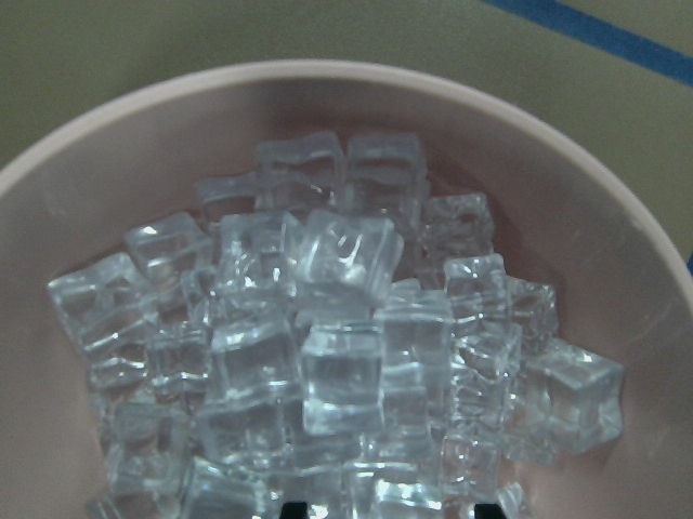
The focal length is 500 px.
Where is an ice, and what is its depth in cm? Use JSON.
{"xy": [167, 248], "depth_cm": 15.7}
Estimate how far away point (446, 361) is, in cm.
15.3
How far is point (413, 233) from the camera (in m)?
0.15
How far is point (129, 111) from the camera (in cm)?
9.9
